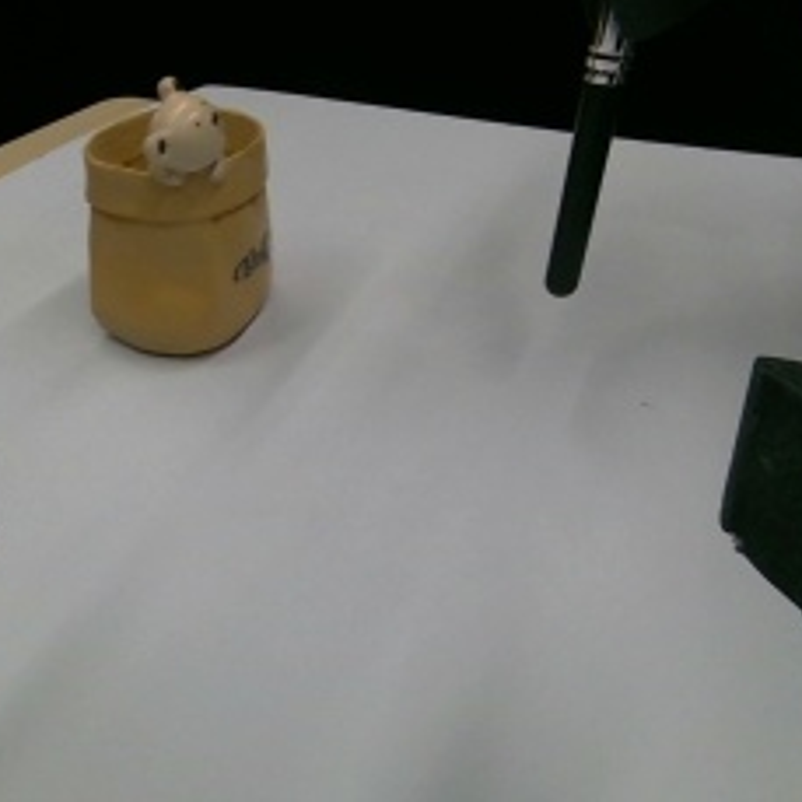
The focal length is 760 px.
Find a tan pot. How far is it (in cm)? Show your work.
Location: (180, 236)
Opposite edges: (87, 236), (269, 228)
Apparent span = √((269 - 87)² + (236 - 228)²) = 182 px
Physical span ≈ 7.2 cm
Depth = focal length · physical span / apparent span = 760 · 7.2 / 182 = 30.1 cm
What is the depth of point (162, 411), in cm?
28.9
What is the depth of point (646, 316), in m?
0.334
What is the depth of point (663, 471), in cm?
25.8
